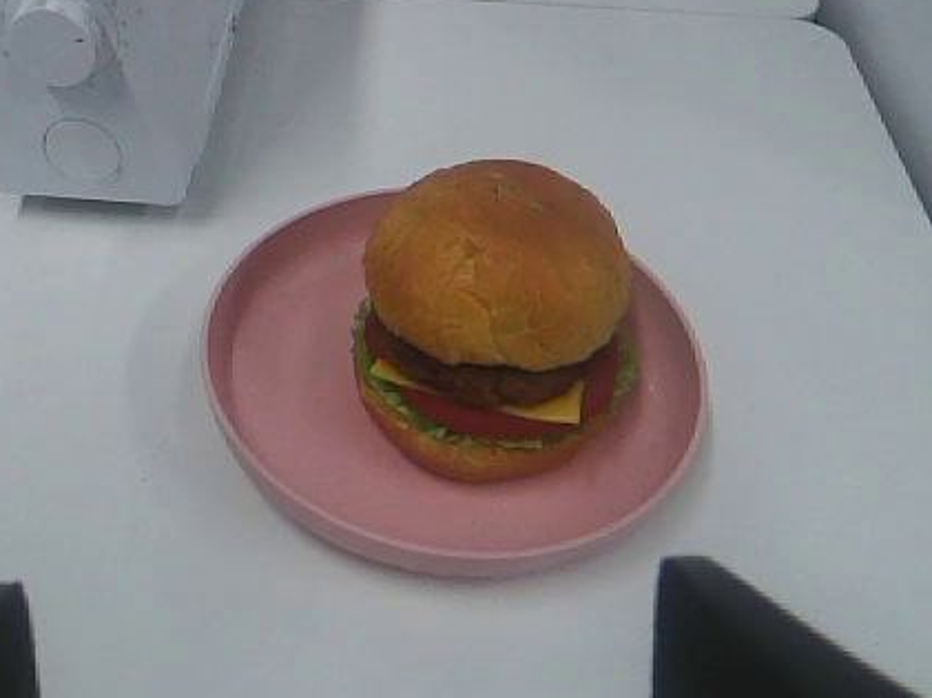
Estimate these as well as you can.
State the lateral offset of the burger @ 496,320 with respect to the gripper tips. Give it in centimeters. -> right: 7 cm
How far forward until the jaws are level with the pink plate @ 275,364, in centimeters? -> 35 cm
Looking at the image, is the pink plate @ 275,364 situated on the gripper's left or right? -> left
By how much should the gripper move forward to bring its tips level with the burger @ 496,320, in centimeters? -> 27 cm
